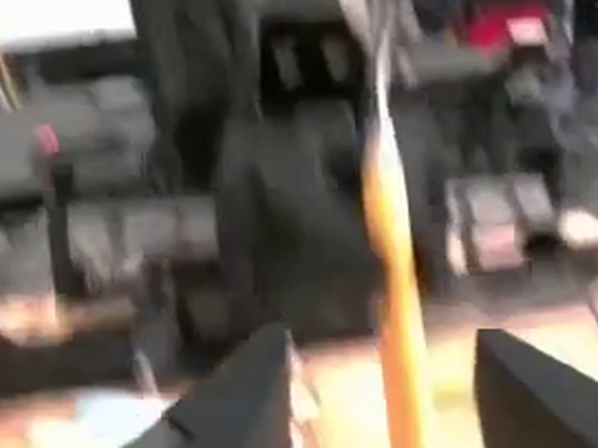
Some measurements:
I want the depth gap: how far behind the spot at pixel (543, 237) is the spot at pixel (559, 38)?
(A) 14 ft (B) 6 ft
B
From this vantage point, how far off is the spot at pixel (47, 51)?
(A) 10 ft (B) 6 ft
A
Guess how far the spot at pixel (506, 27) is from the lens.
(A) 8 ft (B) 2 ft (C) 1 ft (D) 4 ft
A
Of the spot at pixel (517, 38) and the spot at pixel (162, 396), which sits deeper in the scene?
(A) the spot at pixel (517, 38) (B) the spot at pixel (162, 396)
A
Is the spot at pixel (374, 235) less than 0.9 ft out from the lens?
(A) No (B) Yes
B
